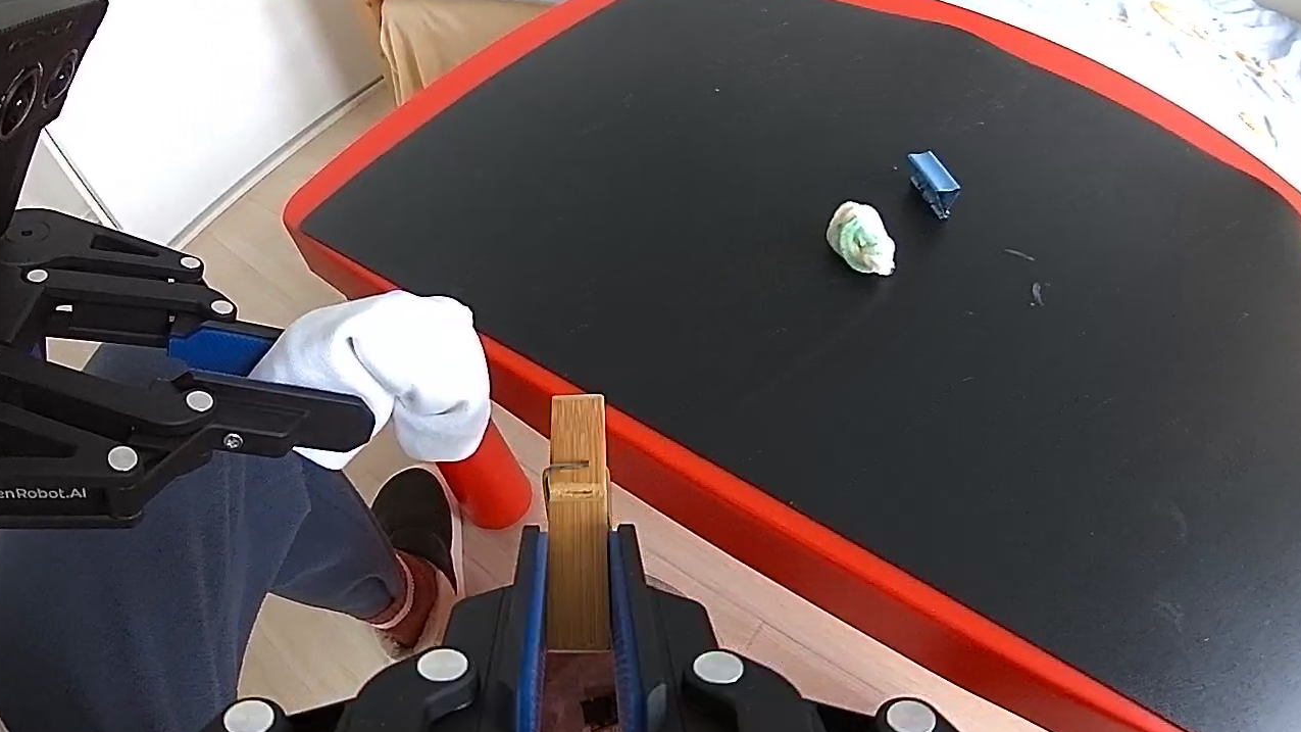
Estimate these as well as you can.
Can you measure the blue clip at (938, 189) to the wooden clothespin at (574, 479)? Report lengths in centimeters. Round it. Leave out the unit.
24
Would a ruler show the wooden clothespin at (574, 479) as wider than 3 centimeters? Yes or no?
No.
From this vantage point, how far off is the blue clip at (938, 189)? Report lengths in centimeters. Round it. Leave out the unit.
25
